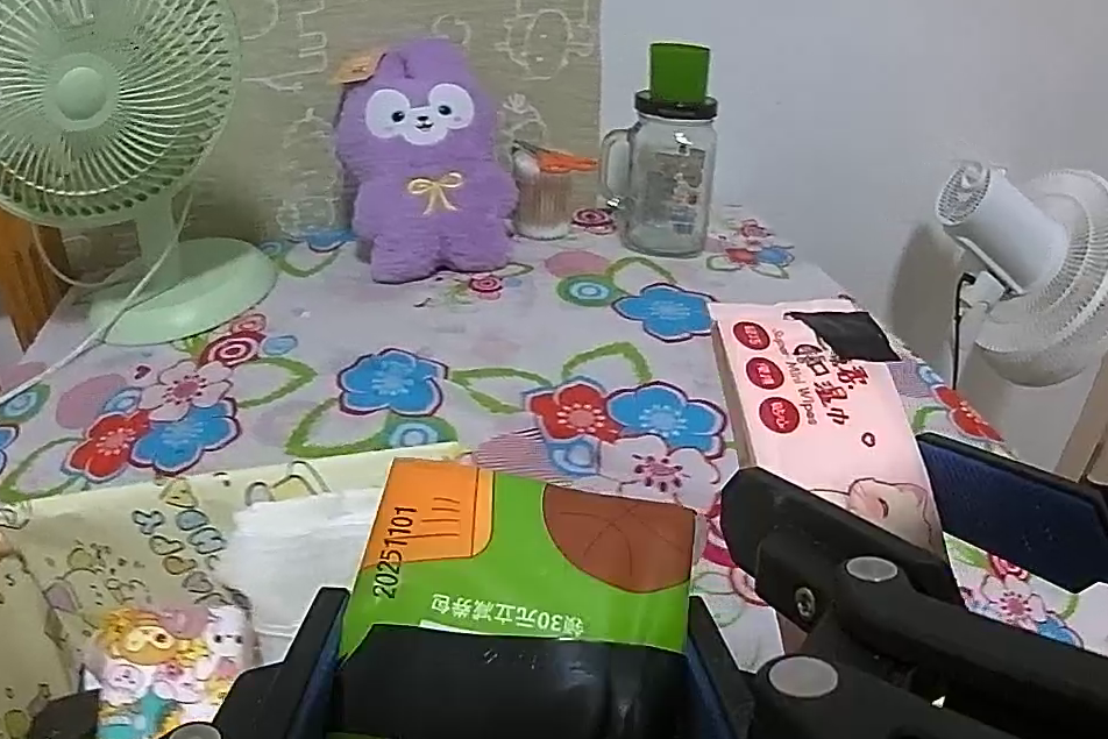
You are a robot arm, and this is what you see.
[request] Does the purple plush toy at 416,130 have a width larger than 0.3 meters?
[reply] no
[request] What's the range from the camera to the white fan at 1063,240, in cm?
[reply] 63.5 centimeters
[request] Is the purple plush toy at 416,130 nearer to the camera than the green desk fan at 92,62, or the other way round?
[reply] the green desk fan
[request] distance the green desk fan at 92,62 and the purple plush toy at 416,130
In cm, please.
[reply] 27.3 centimeters
